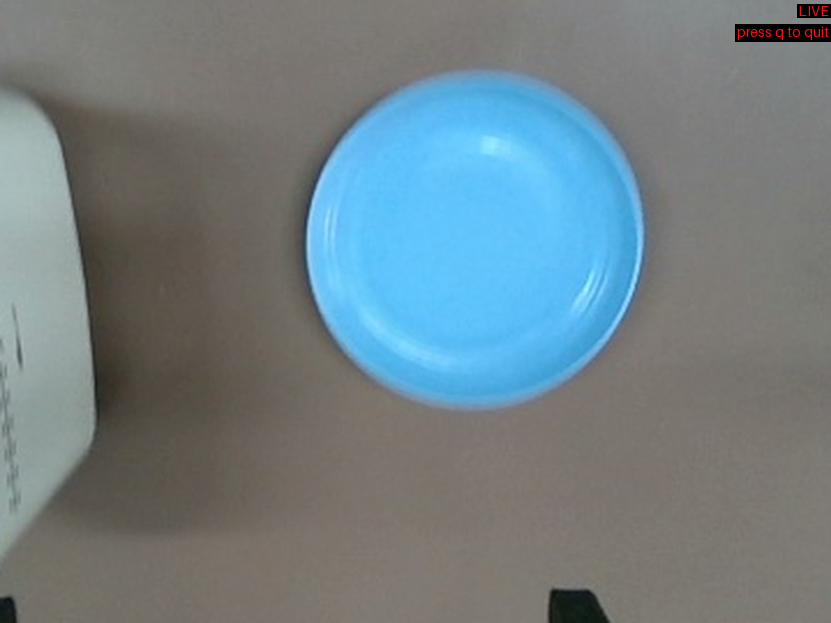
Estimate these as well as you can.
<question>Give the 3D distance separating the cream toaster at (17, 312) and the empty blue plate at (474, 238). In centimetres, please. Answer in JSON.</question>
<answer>{"result_cm": 26.4}</answer>
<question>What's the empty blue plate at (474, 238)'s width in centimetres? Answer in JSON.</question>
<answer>{"result_cm": 20.1}</answer>
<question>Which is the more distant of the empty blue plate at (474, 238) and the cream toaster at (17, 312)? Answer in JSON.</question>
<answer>{"result": "empty blue plate"}</answer>
